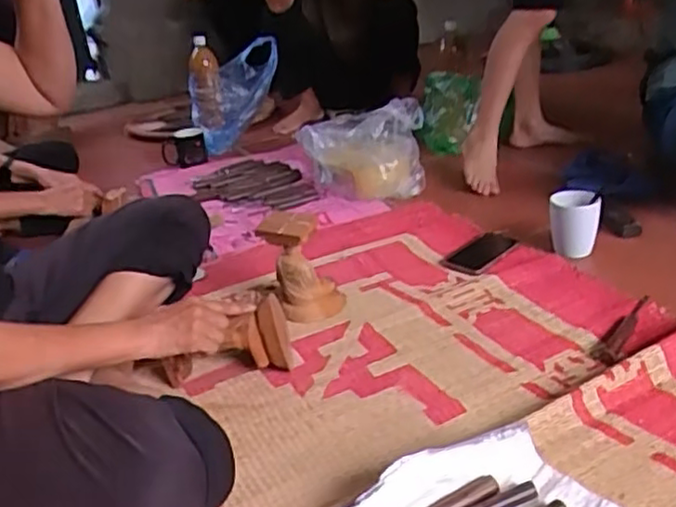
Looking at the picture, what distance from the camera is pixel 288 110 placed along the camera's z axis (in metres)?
2.400

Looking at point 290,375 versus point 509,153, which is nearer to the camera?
point 290,375

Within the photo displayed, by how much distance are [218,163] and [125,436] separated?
131.9 cm

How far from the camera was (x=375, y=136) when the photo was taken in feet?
5.260

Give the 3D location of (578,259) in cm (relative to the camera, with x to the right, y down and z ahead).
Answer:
(43.2, 1.1, 126.3)

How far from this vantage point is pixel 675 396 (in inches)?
34.98

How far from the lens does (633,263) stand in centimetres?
133.4

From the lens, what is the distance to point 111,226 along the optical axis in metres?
1.167

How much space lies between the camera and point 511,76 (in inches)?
61.97

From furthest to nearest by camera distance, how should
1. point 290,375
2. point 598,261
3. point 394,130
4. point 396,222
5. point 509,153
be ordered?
point 509,153
point 394,130
point 396,222
point 598,261
point 290,375

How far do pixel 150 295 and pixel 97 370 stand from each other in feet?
0.764

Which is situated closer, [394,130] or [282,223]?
[282,223]

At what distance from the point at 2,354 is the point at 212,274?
0.609 m

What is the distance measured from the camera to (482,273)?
1.249m

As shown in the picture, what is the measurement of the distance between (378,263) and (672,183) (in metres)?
0.655

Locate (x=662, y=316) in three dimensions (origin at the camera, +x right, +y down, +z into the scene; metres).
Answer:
(0.490, 0.095, 1.059)

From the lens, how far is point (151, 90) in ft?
8.561

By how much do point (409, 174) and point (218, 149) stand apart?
0.681 meters

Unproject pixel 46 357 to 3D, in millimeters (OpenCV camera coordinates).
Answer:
(-328, 118, 791)

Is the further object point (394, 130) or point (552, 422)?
point (394, 130)

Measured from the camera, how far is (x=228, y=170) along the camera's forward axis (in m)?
1.850

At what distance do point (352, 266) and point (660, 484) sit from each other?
690mm

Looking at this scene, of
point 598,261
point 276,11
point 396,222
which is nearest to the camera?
point 598,261
